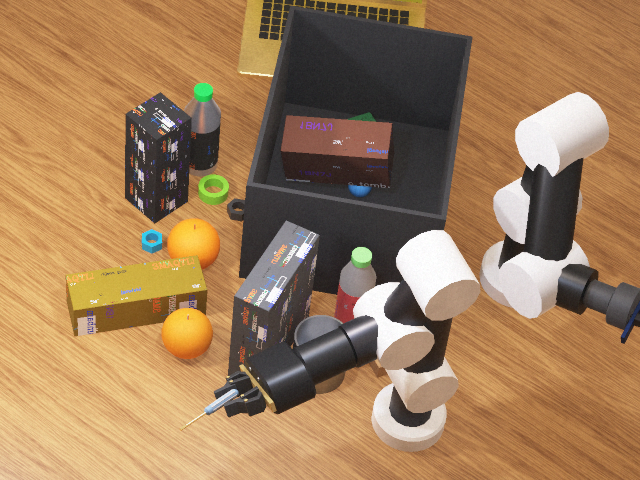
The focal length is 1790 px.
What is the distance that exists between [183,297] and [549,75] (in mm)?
855

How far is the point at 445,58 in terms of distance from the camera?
9.606 ft

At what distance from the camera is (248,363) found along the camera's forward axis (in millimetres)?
2433

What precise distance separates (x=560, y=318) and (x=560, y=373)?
107mm

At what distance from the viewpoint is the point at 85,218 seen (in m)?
2.864

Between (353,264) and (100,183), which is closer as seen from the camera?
(353,264)

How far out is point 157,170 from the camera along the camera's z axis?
9.100 ft

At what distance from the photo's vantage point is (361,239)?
2699 mm

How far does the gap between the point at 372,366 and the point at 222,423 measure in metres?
0.251

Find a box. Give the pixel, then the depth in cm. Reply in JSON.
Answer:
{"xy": [338, 151], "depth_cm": 283.0}

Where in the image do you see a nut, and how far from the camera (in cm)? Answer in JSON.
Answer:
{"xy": [236, 205], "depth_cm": 289.9}

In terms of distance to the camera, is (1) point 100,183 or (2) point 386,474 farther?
(1) point 100,183

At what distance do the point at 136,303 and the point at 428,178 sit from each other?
57.7 centimetres

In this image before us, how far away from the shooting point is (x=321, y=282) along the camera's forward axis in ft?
9.158

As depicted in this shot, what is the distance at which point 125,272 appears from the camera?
2.716 m

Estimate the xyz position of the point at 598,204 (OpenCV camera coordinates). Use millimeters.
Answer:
(465, -59, 2980)

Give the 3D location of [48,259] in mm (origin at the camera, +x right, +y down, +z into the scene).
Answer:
(-426, 31, 2804)

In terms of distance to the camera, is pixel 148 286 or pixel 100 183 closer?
pixel 148 286

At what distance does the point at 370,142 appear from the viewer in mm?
2833
